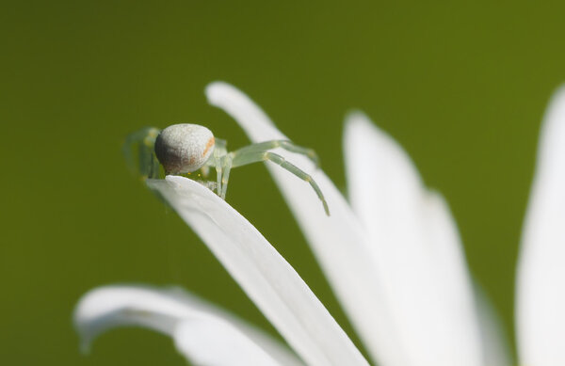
Measure longest side of the spider seen at (208,155). Tell me briefly.
Answer: Around 1.3 centimetres, longest side.
